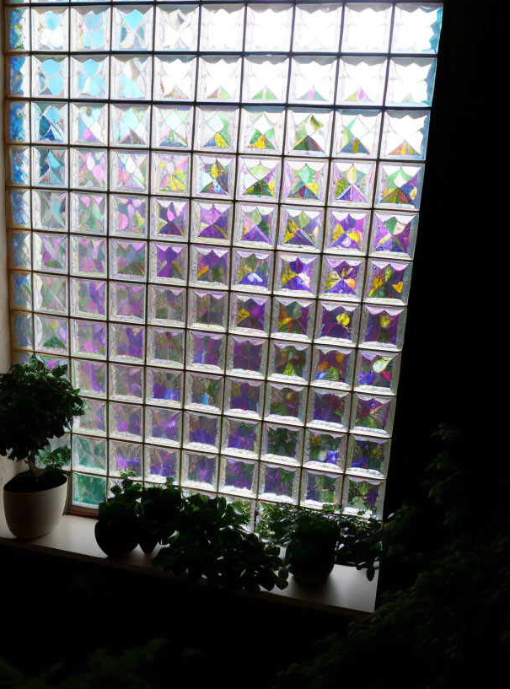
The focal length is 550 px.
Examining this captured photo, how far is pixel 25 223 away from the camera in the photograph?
249 centimetres

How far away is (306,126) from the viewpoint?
2.16m

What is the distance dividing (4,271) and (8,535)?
1.19 m

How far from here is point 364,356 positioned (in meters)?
2.29

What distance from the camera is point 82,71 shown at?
2.31m

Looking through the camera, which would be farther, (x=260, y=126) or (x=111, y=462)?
(x=111, y=462)

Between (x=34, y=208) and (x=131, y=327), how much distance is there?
2.23ft

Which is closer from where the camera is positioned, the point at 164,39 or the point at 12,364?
the point at 164,39

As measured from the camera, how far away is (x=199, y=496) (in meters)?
2.22

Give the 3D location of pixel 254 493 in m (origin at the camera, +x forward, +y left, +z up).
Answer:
(2.49, 0.00, -0.67)

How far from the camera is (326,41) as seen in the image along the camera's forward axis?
6.89 ft

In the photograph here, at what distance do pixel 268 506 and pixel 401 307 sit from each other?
101cm

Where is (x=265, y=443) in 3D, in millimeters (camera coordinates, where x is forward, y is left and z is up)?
(2443, -45, -434)

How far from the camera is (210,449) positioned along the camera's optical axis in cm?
251

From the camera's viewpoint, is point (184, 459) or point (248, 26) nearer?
point (248, 26)

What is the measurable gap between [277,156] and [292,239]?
12.9 inches

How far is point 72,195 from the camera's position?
2419 millimetres

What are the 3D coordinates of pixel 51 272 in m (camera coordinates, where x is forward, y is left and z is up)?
(2.49, 0.91, 0.32)

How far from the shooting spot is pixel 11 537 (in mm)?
2460

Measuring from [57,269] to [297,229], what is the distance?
3.60 ft

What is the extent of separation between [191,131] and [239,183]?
29 cm
